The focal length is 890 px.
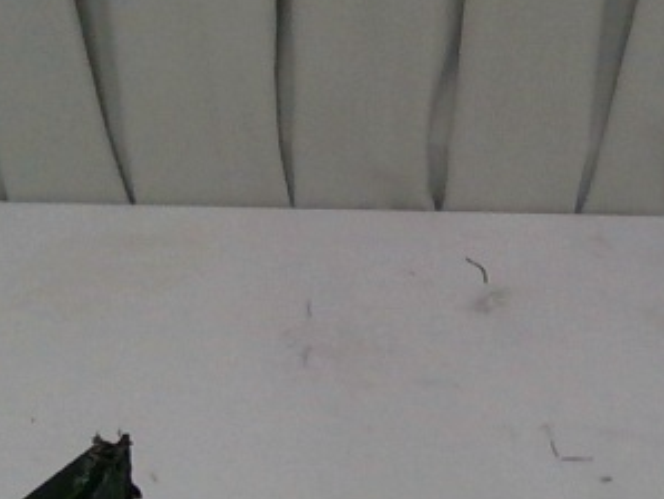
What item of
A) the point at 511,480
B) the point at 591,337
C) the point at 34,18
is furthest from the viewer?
the point at 34,18

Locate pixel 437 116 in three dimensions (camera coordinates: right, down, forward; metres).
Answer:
(0.078, -0.097, 0.651)

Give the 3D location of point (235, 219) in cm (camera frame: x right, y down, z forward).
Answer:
(-7.3, -2.3, 69.0)

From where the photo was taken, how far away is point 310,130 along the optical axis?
2.152ft

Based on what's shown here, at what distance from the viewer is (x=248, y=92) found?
63.8cm

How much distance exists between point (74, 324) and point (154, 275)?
6.9 centimetres

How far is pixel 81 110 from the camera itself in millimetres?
655

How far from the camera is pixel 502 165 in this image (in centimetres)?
66.6

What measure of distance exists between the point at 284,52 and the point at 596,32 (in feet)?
0.707

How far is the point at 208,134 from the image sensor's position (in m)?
0.664

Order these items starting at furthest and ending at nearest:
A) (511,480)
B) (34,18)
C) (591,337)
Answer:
(34,18) > (591,337) > (511,480)

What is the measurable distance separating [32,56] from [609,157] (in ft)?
1.377

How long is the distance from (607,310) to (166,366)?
0.942 ft

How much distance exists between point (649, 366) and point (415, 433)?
0.159m

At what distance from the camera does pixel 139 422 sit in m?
0.495

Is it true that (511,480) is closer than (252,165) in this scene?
Yes

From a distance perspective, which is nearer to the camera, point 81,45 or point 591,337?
point 591,337

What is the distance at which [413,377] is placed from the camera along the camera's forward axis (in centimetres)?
52.5

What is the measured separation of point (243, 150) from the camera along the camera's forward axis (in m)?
0.670

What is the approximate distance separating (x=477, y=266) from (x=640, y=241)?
0.437 ft

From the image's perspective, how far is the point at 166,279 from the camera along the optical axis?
61.8cm

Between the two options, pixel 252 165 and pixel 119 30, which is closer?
pixel 119 30

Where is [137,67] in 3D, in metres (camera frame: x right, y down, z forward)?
(-0.135, -0.127, 0.635)
